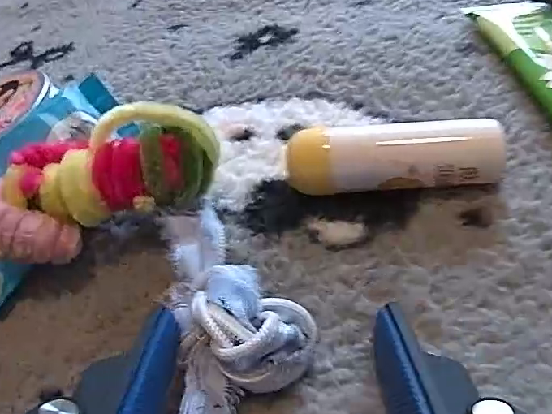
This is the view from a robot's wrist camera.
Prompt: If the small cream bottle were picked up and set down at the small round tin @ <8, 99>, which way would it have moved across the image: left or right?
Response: Left.

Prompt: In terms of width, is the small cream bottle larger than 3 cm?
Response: No.

